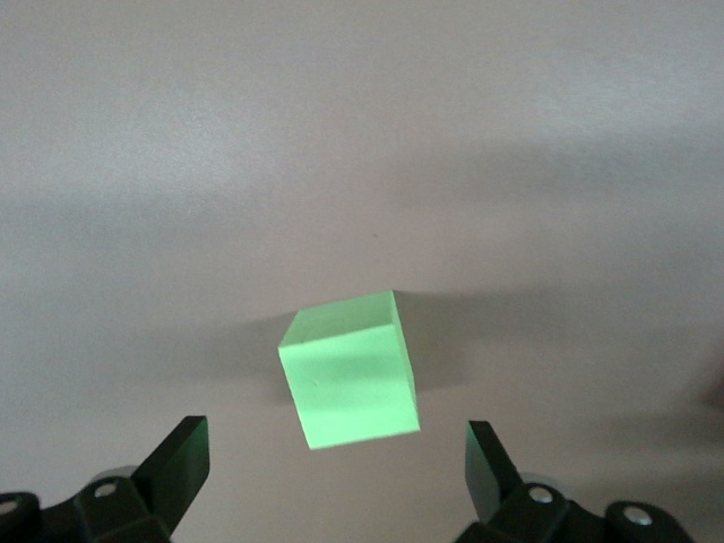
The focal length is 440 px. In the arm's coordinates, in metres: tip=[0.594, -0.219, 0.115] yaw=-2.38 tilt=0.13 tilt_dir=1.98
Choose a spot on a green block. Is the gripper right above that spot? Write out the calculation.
Green block: at (343, 351)
Going straight down, the gripper lands at: (350, 373)
Offset right in the image: about -0.003 m
Offset up in the image: about 0.013 m
Image right, in the arm's axes = (cos(yaw), sin(yaw)) = (cos(-2.38), sin(-2.38)) = (-0.724, -0.690)
Image up, in the arm's axes = (-sin(yaw), cos(yaw)) = (0.690, -0.724)
Move = offset right * image right + offset up * image up = -0.003 * (-0.724, -0.690) + 0.013 * (0.690, -0.724) = (0.011, -0.007) m
Goal = tip + move = (0.594, -0.219) + (0.011, -0.007) = (0.605, -0.226) m
Distance to move = sqrt(0.011^2 + (-0.007)^2) = 0.013 m
Lined up (within 0.02 m)? 0.013 < 0.02, so yes
